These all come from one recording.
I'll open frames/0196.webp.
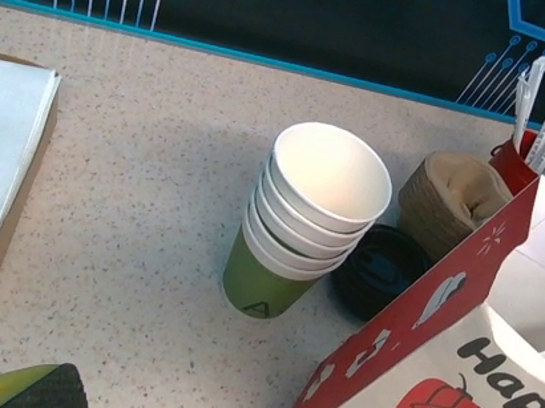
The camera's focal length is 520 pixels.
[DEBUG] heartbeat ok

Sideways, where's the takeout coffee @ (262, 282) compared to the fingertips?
5.3 cm left.
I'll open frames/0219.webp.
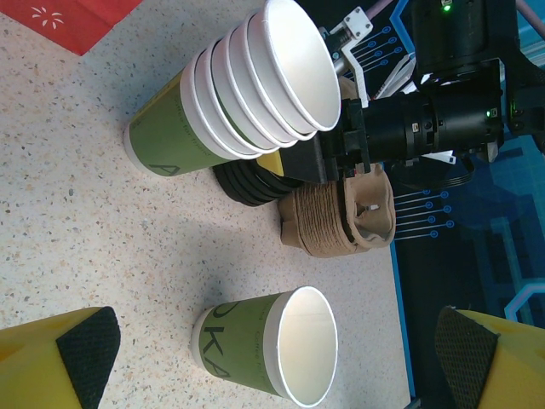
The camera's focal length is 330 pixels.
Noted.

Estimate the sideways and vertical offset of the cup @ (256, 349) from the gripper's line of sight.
1.5 cm left, then 13.2 cm down.
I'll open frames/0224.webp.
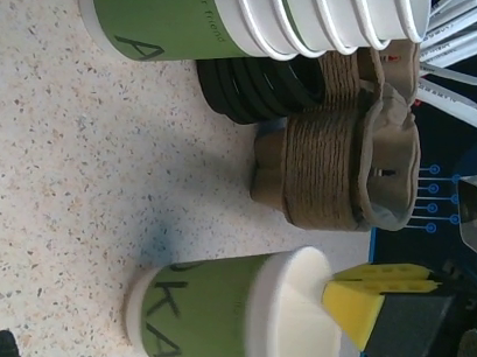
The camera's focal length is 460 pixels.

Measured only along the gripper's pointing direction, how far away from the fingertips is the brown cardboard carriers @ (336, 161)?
26.4 cm.
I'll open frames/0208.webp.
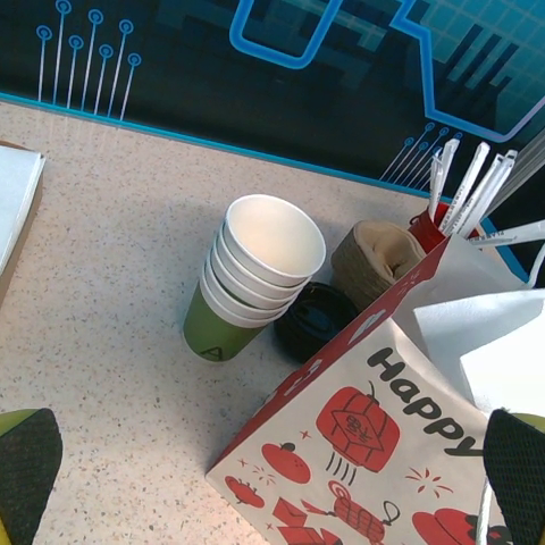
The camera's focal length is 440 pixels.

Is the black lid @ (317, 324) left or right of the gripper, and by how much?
5.0 cm right.
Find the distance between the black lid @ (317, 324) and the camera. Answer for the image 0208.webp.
49.8 cm.
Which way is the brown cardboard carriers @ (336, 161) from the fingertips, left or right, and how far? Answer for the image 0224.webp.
7.7 cm right.
